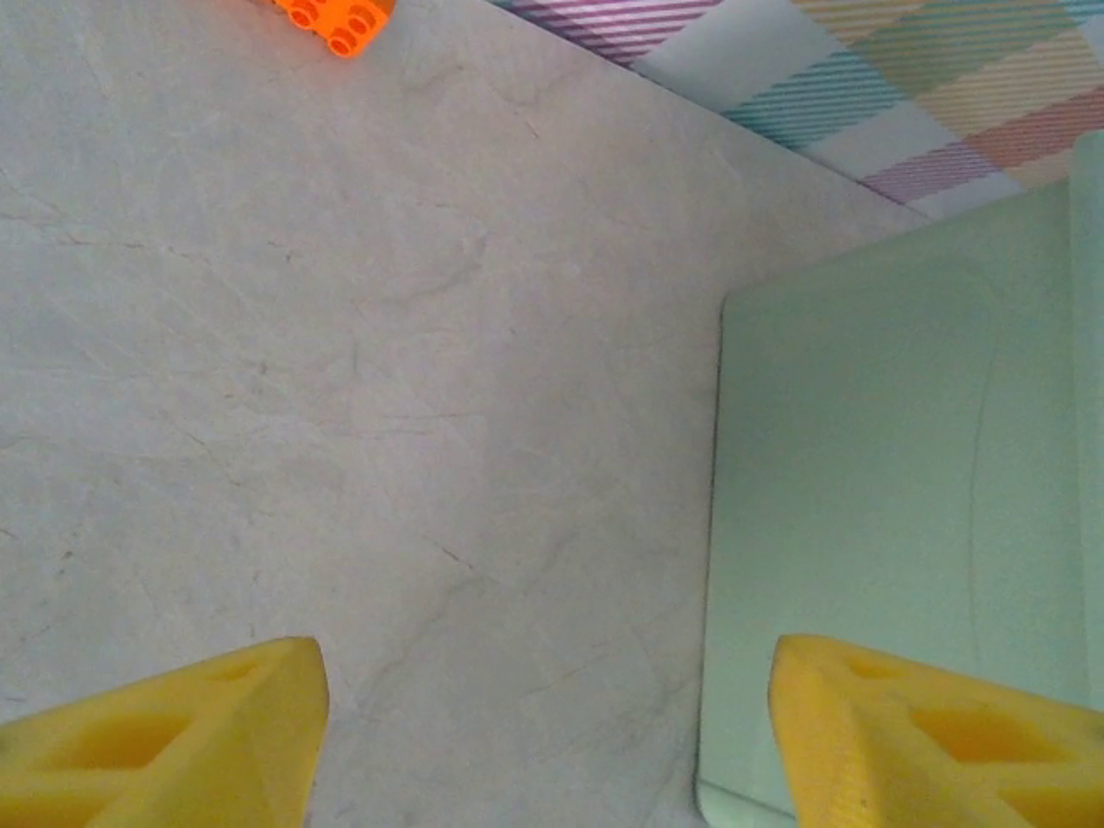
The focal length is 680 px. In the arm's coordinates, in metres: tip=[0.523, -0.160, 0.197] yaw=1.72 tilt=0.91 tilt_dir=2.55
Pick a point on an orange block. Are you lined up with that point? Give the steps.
Orange block: pixel (347, 25)
Spot straight below the gripper: (202, 592)
Offset right in the image ≈ 0.027 m
Offset up in the image ≈ 0.204 m
Image right, in the arm's axes = (cos(yaw), sin(yaw)) = (cos(1.72), sin(1.72)) = (-0.149, 0.989)
Image up, in the arm's axes = (-sin(yaw), cos(yaw)) = (-0.989, -0.149)
Move = offset right × image right + offset up × image up = 0.027 × (-0.149, 0.989) + 0.204 × (-0.989, -0.149) = (-0.206, -0.004) m
New position = tip + move = (0.523, -0.160) + (-0.206, -0.004) = (0.317, -0.164) m
Length of the move = √((-0.206)² + (-0.004)²) = 0.206 m
Lined up (within 0.02 m)? 0.206 ≥ 0.02, so no
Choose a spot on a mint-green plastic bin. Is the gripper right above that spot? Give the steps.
Mint-green plastic bin: pixel (909, 421)
Spot straight below the gripper: (202, 592)
Offset right in the image ≈ 0.258 m
Offset up in the image ≈ 0.066 m
Image right, in the arm's axes = (cos(yaw), sin(yaw)) = (cos(1.72), sin(1.72)) = (-0.149, 0.989)
Image up, in the arm's axes = (-sin(yaw), cos(yaw)) = (-0.989, -0.149)
Move = offset right × image right + offset up × image up = 0.258 × (-0.149, 0.989) + 0.066 × (-0.989, -0.149) = (-0.104, 0.245) m
New position = tip + move = (0.523, -0.160) + (-0.104, 0.245) = (0.419, 0.085) m
Length of the move = √((-0.104)² + 0.245²) = 0.266 m
Lined up (within 0.02 m)? 0.266 ≥ 0.02, so no
